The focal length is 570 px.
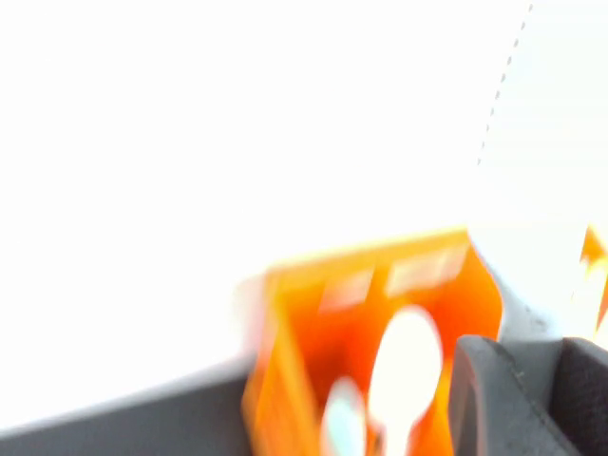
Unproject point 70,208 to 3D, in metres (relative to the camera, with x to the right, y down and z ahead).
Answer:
(-0.113, -0.014, 0.285)

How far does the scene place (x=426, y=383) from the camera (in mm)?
319

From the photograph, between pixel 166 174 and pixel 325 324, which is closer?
pixel 166 174

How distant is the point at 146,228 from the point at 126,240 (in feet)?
0.04

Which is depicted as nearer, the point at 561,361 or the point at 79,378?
the point at 561,361

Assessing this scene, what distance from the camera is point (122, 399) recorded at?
405mm

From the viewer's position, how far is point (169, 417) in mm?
402

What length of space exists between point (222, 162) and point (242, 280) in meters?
0.10

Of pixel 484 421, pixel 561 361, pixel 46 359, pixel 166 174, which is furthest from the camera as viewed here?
pixel 46 359

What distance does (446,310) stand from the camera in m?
0.46

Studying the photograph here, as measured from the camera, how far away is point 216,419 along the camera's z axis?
40.6 centimetres

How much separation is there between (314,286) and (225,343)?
0.291 feet

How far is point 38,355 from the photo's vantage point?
34.9 centimetres

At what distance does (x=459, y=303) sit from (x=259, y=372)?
166 mm

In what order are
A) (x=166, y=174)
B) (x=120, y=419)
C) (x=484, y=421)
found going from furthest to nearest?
(x=120, y=419) > (x=166, y=174) > (x=484, y=421)

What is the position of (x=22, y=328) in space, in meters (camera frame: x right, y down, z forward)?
(-0.156, 0.051, 0.324)

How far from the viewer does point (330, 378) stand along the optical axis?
437mm

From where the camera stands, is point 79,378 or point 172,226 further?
point 79,378

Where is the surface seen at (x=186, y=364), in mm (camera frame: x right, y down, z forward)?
(-83, 93, 417)

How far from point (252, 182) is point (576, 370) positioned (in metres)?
0.24

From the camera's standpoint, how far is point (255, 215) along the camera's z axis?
0.34m

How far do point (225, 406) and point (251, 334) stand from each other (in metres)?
0.05

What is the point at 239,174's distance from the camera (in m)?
0.32
